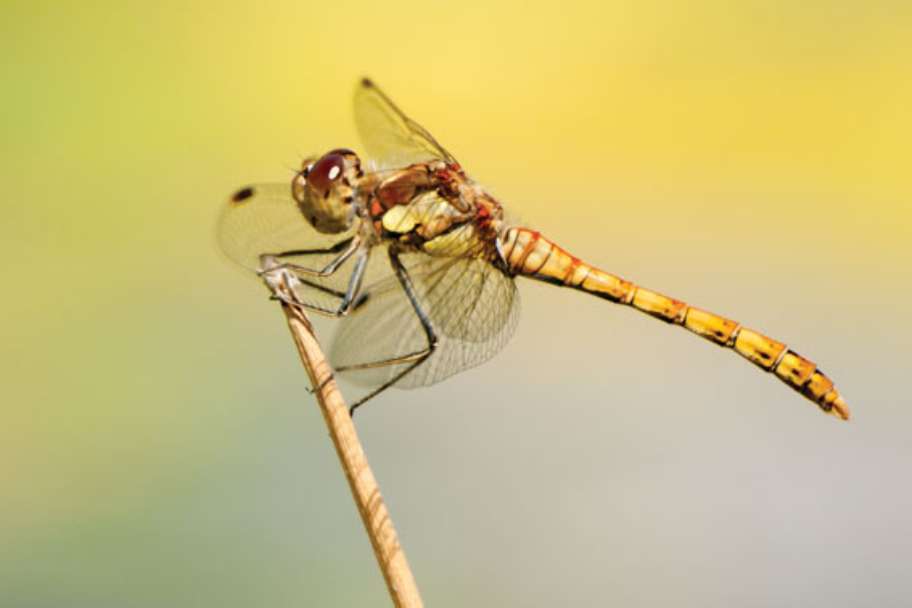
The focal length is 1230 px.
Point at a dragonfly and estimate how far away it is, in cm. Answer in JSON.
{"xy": [436, 262], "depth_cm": 8.1}
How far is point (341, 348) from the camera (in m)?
0.077
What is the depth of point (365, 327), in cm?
7.9
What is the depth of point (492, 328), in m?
0.082
